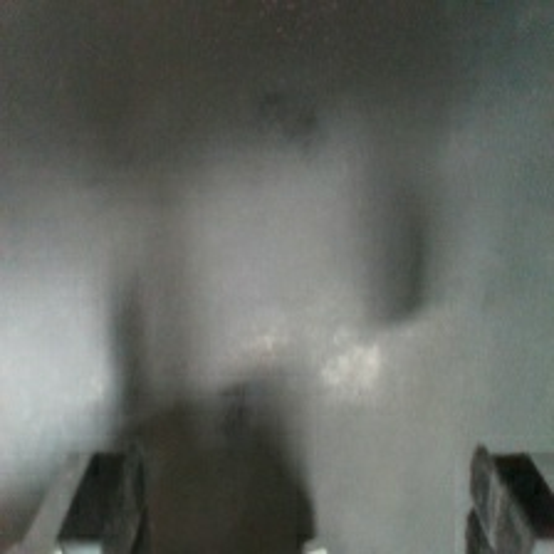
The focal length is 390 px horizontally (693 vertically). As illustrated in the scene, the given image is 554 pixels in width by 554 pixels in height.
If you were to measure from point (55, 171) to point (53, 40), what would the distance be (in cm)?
1.4

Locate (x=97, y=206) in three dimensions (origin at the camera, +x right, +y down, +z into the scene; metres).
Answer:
(-0.037, -0.008, 0.080)

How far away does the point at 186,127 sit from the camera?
79mm

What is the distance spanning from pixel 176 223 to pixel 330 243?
1.36 inches

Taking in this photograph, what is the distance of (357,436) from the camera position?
4.16 inches

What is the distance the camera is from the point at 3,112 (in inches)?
2.87

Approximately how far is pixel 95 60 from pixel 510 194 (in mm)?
94

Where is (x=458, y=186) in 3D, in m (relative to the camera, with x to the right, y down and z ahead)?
(0.042, -0.011, 0.093)

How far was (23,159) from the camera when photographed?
76mm

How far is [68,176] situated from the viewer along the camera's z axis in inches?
3.06

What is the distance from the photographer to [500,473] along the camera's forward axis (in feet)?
0.249

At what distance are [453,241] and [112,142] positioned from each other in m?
0.078

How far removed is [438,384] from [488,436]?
0.021 meters

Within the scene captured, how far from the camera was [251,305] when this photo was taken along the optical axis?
91 millimetres

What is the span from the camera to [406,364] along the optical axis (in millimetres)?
102

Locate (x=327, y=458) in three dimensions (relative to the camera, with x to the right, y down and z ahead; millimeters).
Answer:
(13, 28, 106)

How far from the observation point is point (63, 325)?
0.085 m

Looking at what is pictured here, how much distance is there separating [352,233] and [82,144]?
5.8 cm
